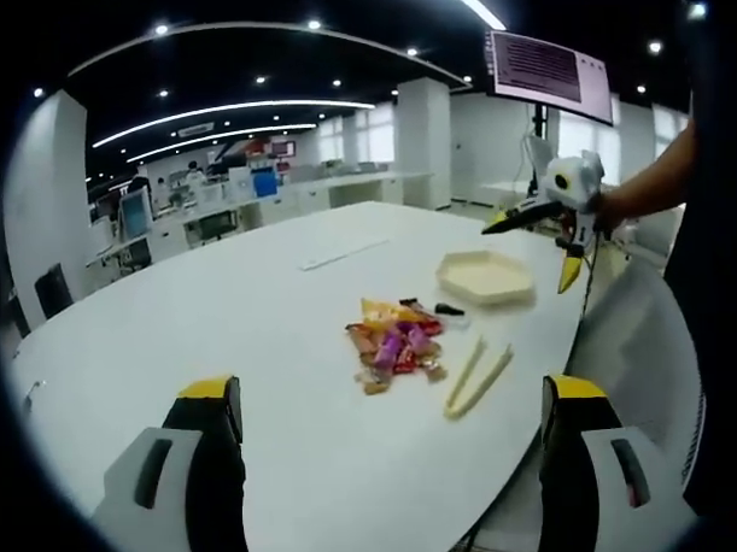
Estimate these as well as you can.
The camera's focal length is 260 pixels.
| closer to camera (the surface at x=232, y=115 vs the surface at x=340, y=221) | the surface at x=340, y=221 |
| the surface at x=360, y=138 camera range | 5.79 m |
| depth at the surface at x=346, y=122 | 5.89 m |
| camera range to the surface at x=463, y=352 | 0.33 m |
| distance the surface at x=386, y=211 to the surface at x=251, y=176 | 1.76 m |
